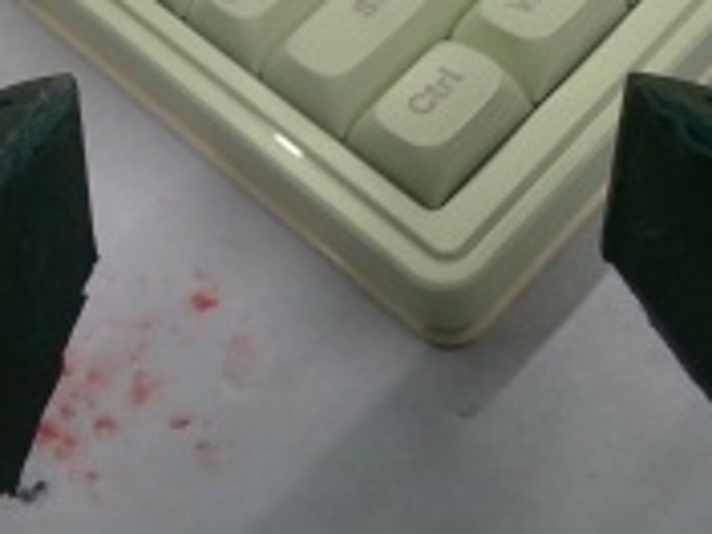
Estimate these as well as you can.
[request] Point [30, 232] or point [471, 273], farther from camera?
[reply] Point [471, 273] is deeper.
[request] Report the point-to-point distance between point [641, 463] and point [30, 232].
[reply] My estimate is 3.6 in.
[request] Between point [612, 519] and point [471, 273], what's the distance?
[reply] Looks like 1.6 in.
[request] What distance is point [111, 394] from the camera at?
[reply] Maybe 5.8 in.
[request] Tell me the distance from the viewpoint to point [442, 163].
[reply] Its depth is about 4.9 in.
